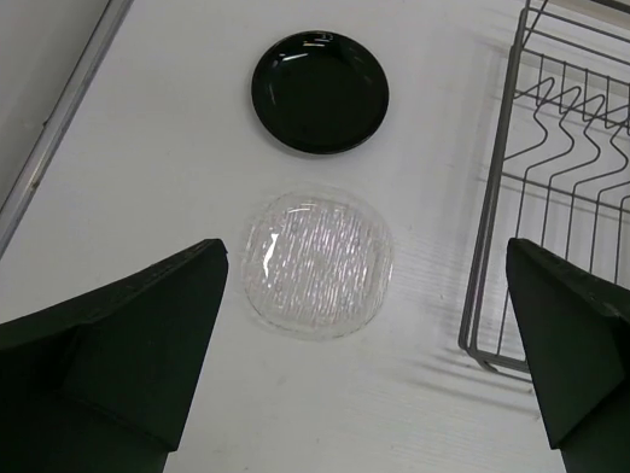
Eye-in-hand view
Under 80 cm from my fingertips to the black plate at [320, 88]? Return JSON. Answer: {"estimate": true}
